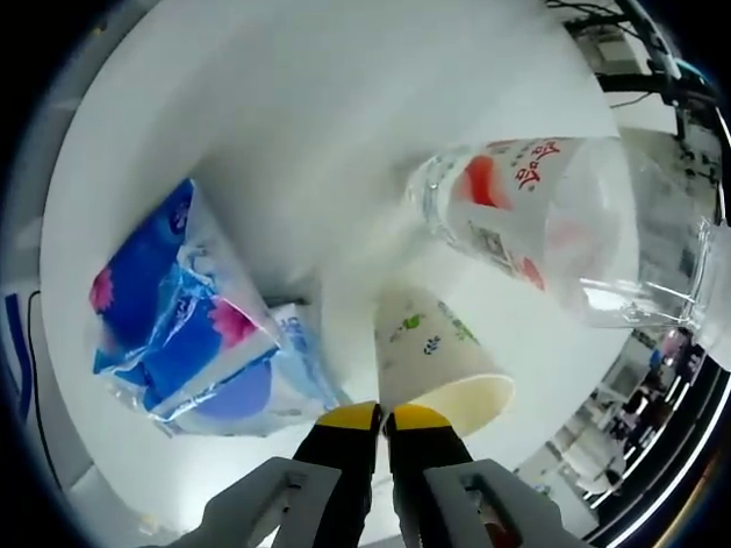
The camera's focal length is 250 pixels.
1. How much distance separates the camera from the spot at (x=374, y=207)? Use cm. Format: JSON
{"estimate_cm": 14.9}
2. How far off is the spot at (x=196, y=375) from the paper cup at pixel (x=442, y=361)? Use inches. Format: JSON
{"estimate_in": 5.3}
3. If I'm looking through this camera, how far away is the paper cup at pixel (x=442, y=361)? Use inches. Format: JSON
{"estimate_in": 3.7}
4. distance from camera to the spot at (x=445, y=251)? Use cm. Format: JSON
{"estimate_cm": 17.1}
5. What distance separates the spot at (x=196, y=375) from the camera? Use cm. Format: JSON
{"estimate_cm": 11.1}
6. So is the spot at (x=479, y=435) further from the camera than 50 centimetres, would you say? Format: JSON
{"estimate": false}
